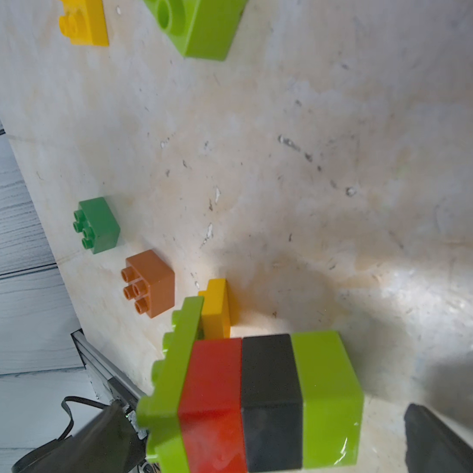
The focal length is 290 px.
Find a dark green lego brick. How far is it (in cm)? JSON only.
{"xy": [95, 223], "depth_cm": 23.1}
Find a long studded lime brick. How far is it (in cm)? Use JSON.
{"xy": [196, 3], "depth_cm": 8.6}
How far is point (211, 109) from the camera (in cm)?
12.2
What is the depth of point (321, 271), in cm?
11.0
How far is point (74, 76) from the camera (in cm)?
20.2
